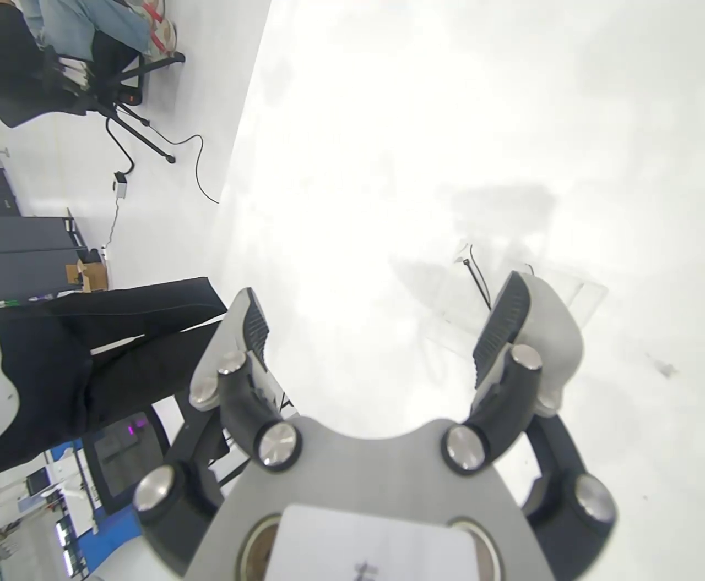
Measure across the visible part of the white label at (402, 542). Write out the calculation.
Physical size ≈ 3.6 cm
Edge pixels: (275, 542), (473, 542)
Apparent size = 473 − 275 = 198 px
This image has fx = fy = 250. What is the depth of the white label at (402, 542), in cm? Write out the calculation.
Distance = focal length × physical size ÷ apparent size = 250 × 3.6 ÷ 198 = 4.5 cm
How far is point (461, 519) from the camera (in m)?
0.05
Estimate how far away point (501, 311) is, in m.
0.09
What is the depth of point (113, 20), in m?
1.30
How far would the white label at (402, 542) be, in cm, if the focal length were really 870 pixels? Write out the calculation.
Distance = focal length × physical size ÷ apparent size = 870 × 3.6 ÷ 198 = 15.8 cm
